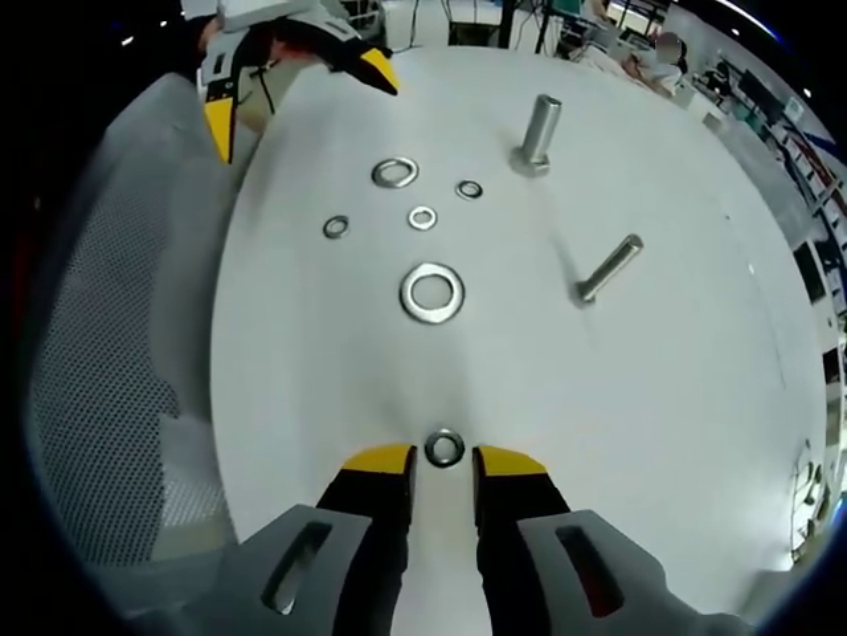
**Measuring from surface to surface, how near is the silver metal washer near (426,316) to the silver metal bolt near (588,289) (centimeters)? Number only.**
7

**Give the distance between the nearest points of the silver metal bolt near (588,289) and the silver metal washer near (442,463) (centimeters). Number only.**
10

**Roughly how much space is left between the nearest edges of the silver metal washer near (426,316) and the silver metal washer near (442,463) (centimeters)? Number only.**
5

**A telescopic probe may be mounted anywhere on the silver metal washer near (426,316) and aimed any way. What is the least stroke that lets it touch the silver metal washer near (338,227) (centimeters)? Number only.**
5

